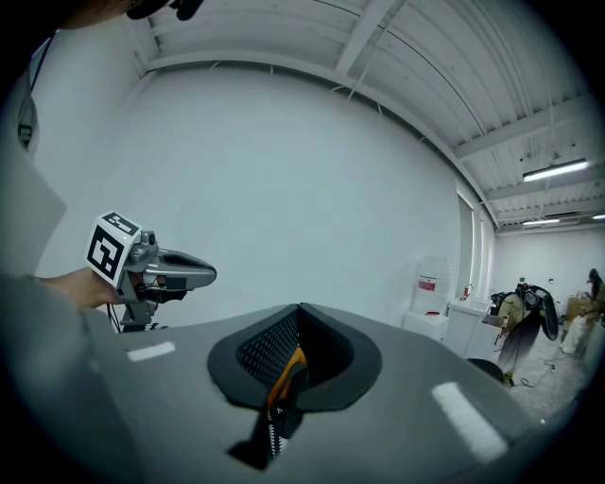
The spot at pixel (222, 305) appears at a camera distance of 0.70 metres.
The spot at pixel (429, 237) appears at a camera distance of 1.14 metres.
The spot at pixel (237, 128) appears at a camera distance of 0.78 metres.
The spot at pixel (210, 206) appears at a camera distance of 0.72 metres.
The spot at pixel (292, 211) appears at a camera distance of 0.83 metres.
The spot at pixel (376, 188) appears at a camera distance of 1.01 metres.
